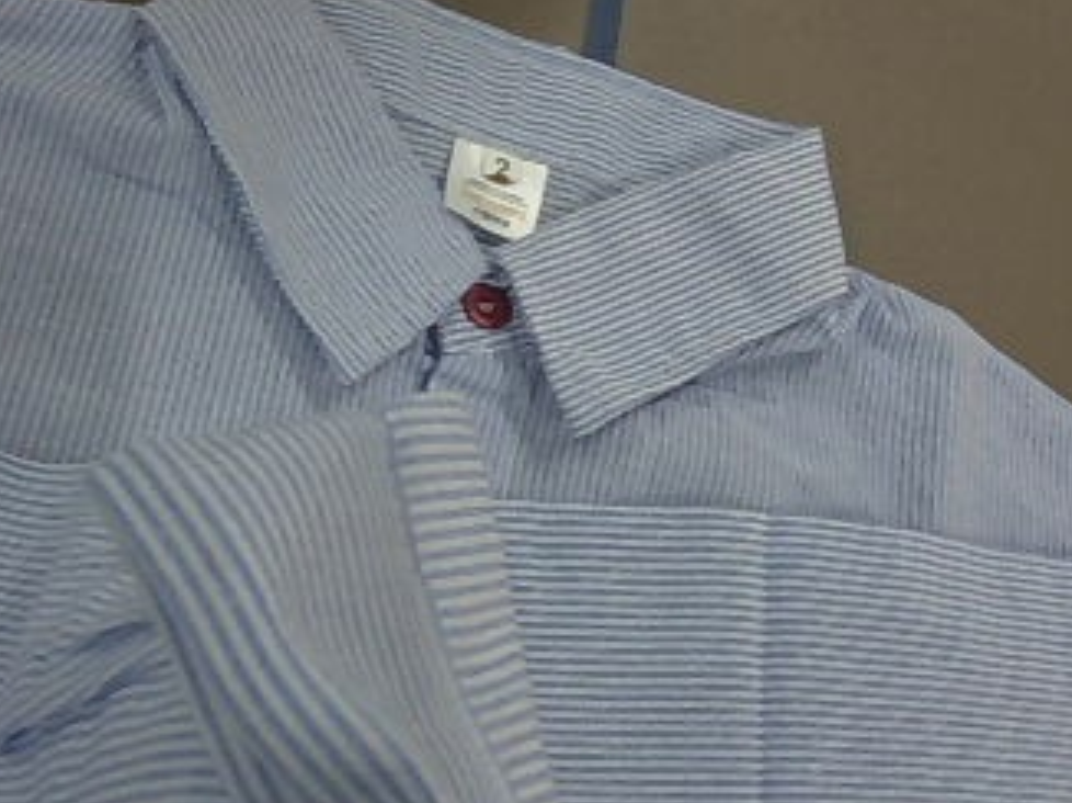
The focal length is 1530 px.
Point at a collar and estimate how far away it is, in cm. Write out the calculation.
Location: (688, 241)
Edges: (199, 114), (779, 329)
Span in the image = √((779 - 199)² + (329 - 114)²) = 619 px
Physical span ≈ 15.4 cm
Depth = focal length · physical span / span in the image = 1530 · 15.4 / 619 = 38.1 cm
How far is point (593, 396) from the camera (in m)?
0.367
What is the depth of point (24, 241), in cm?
34.0
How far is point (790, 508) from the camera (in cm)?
38.3
